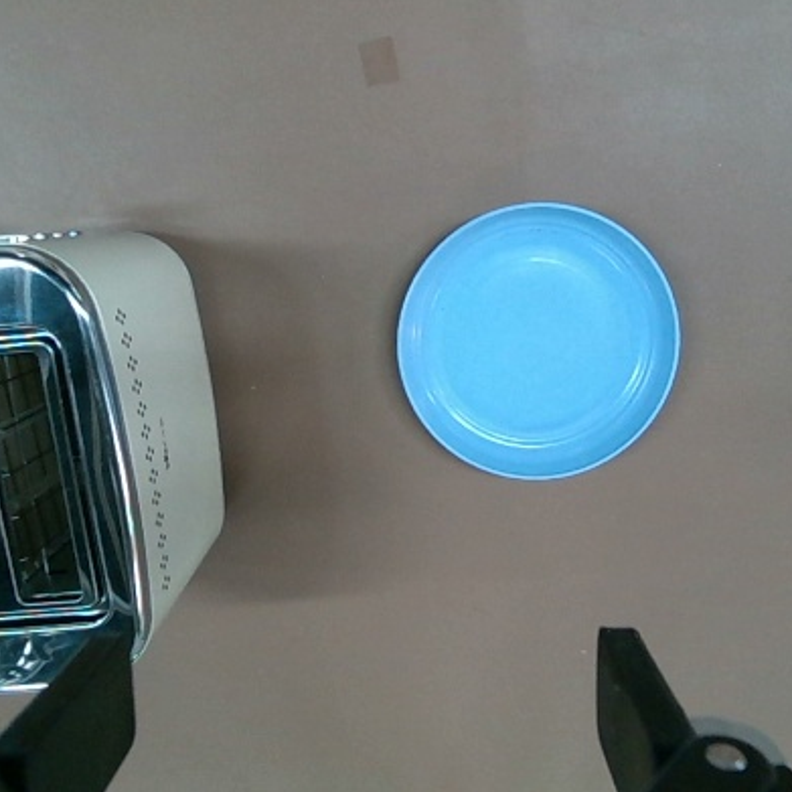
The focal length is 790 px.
[request] Can you tell me which is farther away, the blue plate seen at <537, 345> or the toaster seen at <59, 339>?
[reply] the blue plate
[request] Can the hand, opened 0.1 m, get around the blue plate seen at <537, 345>?
[reply] no
[request] How far is the toaster seen at <59, 339> away from the blue plate seen at <537, 345>?
[reply] 0.319 m
